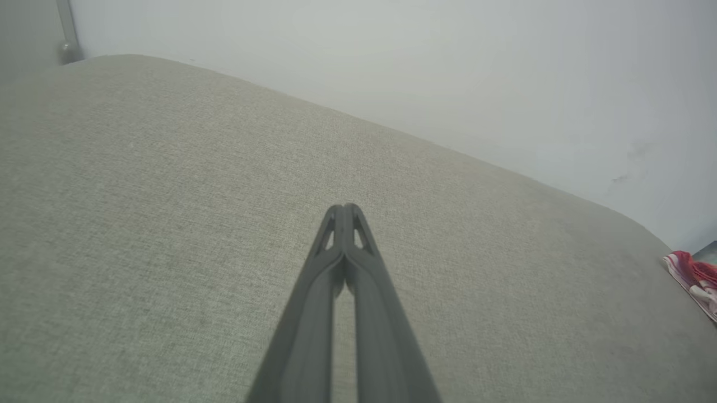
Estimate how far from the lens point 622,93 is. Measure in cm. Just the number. 58.8
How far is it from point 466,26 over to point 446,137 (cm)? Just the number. 24.1
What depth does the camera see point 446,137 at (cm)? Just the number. 67.9
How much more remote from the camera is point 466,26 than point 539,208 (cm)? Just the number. 14.1
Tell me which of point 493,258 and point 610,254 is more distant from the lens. point 610,254
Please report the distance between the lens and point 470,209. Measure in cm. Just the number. 33.1
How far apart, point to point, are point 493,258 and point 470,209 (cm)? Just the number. 7.2
